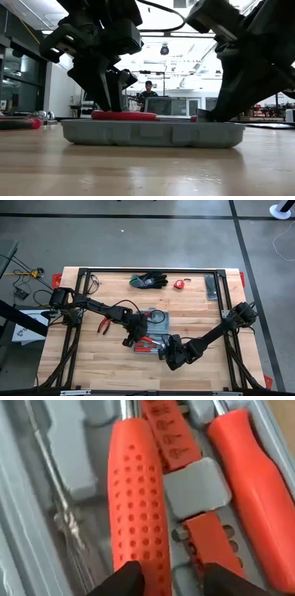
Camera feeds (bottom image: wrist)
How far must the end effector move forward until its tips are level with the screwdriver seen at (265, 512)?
1.1 inches.
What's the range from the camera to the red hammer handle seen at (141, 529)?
4.2 inches.
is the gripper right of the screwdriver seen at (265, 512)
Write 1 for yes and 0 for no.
0
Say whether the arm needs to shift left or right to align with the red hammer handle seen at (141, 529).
Left.
